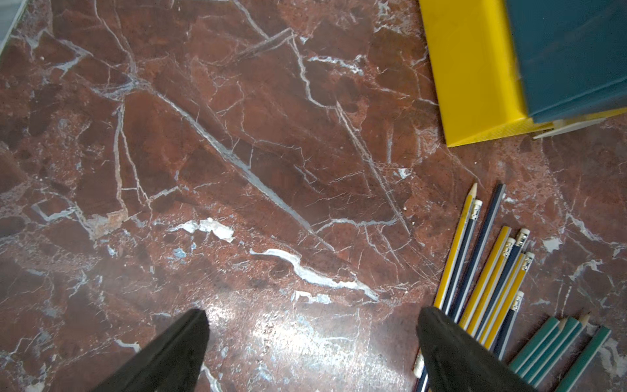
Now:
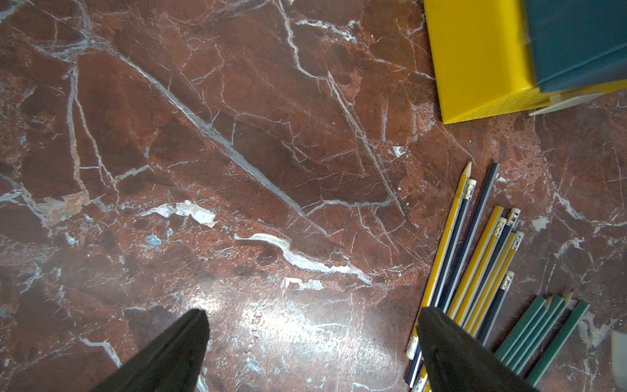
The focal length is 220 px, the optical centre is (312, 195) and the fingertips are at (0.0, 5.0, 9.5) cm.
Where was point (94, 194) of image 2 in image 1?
[132, 212]
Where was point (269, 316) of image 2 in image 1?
[280, 327]
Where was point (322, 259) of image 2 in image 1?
[330, 275]
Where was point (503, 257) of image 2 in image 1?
[513, 278]
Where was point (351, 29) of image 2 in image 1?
[358, 63]
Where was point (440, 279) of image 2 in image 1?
[447, 298]
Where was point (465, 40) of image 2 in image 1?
[464, 72]
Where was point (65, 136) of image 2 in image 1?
[111, 162]
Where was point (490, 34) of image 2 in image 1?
[486, 68]
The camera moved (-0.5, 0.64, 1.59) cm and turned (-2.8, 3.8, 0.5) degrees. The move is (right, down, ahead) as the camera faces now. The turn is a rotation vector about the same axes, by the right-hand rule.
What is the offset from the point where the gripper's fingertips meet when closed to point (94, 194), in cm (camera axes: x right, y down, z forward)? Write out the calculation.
In image 1: (132, 212)
Lens distortion: small
Corrected for the turn = (132, 212) rotated by (2.8, -3.8, -0.5) degrees = (107, 204)
Disparity in x = 107 - 94 = 13 px
Pixels from centre = 107 - 312 = -205 px
Depth = (focal length * move right - pixels from centre * move ahead) / disparity = (220 * (-0.5) - (-205) * 1.59) / 13 = (-110 - (-325.95)) / 13 = 215.95 / 13 = 16.6 cm
Right of the camera = (x - centre x) * depth / focal length = (94 - 312) * 16.6 / 220 = -16.4 cm
Down from the camera = (y - centre y) * depth / focal length = (194 - 195) * 16.6 / 220 = -0.1 cm
From the fingertips = (right, down, depth) - fingertips = (-16.4, -0.1, 16.6) - (0.0, 5.0, 9.5) = (-16.4, -5.1, 7.1) cm
Between the fingers? no
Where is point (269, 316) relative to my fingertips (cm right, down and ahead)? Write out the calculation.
In image 1: (280, 327)
Lens distortion: small
Corrected for the turn = (280, 327) rotated by (2.8, -3.8, -0.5) degrees = (267, 315)
Disparity in x = 267 - 269 = -2 px, too small to triangulate
Estimated depth: about 18.5 cm
Right of the camera: about -3.6 cm
Down from the camera: about 9.5 cm
From the fingertips = (right, down, depth) - fingertips = (-3.6, 9.5, 18.5) - (0.0, 5.0, 9.5) = (-3.6, 4.5, 9.0) cm
Between the fingers? no
